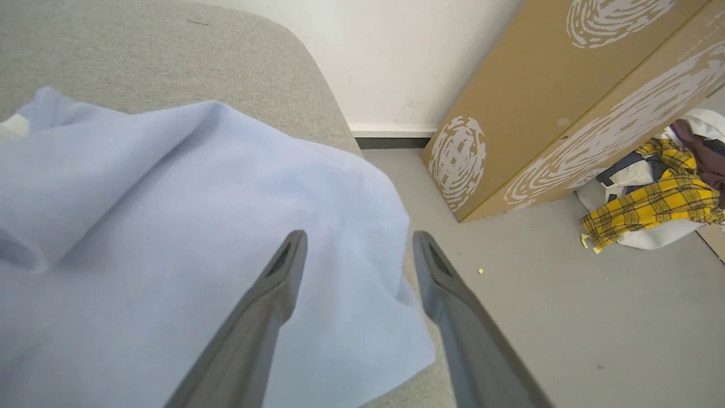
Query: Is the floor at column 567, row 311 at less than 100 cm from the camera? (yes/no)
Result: Yes
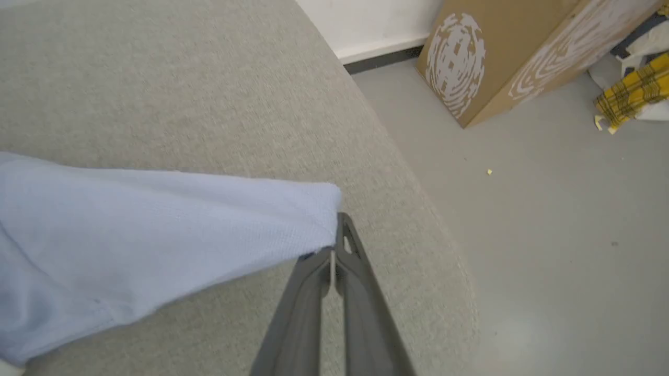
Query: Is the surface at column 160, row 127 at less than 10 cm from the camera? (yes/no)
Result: No
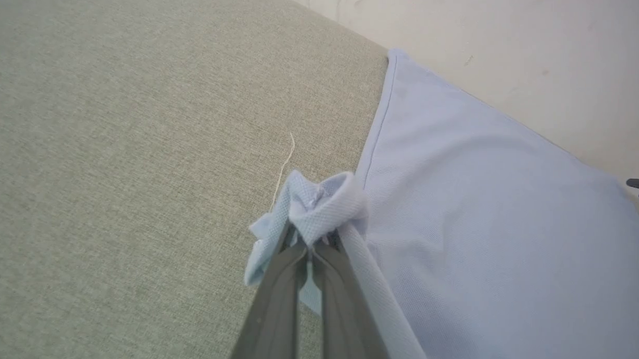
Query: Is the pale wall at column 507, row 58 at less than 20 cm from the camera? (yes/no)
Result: No
